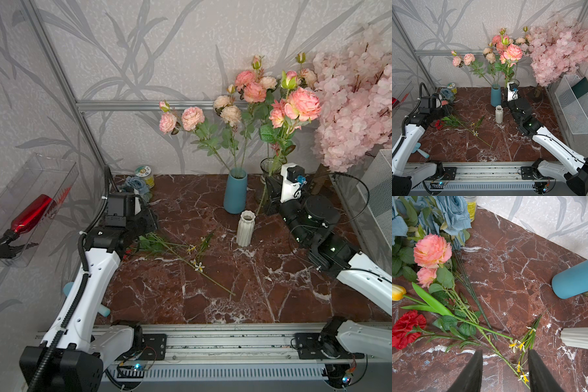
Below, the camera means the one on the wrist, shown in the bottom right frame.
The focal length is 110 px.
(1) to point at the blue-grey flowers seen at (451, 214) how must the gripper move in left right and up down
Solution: 107 millimeters left / 121 millimeters up.
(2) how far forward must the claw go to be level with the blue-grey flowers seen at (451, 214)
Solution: ~196 millimeters.
